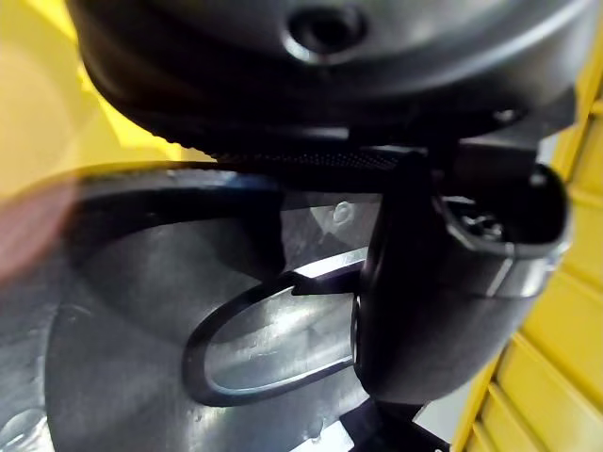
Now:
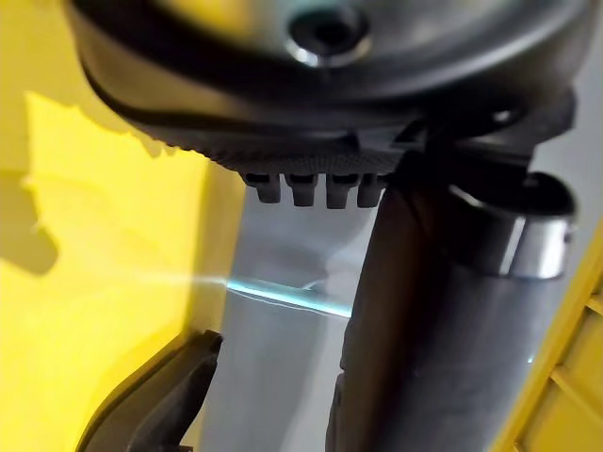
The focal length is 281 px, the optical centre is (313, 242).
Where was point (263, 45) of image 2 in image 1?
moved
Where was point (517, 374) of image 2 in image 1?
moved
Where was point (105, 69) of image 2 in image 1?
on the gripper
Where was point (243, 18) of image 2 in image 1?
moved
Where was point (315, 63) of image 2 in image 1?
moved
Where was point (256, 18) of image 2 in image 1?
moved
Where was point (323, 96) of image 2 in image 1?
on the gripper
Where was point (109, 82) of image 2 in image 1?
on the gripper
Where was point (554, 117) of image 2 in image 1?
on the gripper
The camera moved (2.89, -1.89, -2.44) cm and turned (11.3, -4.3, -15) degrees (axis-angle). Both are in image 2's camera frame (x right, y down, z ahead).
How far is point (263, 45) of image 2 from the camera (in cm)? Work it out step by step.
In image 1: it moved, so can't triangulate
Depth by eye ≈ 4.1 cm
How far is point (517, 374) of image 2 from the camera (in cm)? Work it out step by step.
In image 1: it moved, so can't triangulate
Depth by eye ≈ 5.1 cm
